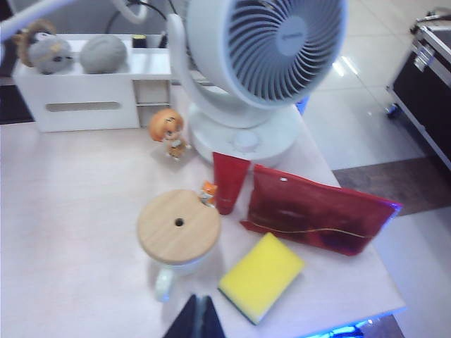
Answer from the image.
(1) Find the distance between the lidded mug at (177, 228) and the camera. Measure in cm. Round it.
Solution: 40 centimetres.
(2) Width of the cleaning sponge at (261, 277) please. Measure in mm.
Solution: 67 millimetres.
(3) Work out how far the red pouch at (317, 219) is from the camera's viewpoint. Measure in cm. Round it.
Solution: 46 centimetres.
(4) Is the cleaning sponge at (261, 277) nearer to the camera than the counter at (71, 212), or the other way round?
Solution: The cleaning sponge.
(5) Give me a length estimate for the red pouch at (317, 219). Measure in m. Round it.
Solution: 0.19 metres.
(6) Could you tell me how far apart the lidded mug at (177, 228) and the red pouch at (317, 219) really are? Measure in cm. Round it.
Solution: 20 centimetres.
